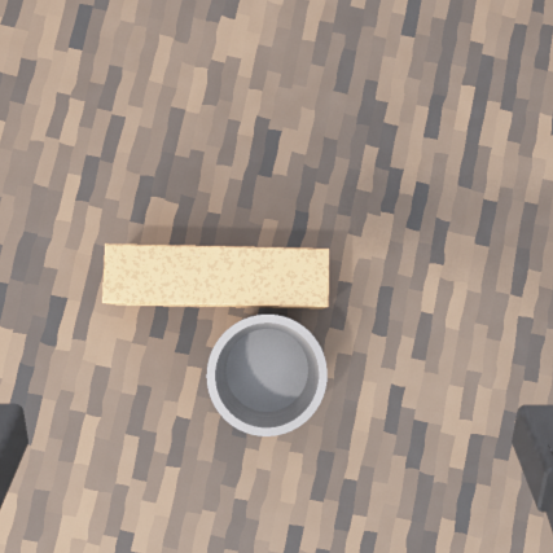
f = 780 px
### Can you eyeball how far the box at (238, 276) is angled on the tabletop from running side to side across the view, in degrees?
1

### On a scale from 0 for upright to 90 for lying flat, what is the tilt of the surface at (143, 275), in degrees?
90

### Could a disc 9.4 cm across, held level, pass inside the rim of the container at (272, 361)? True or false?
false

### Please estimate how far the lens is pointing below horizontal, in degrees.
86

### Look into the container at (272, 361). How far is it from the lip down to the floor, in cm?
4.3

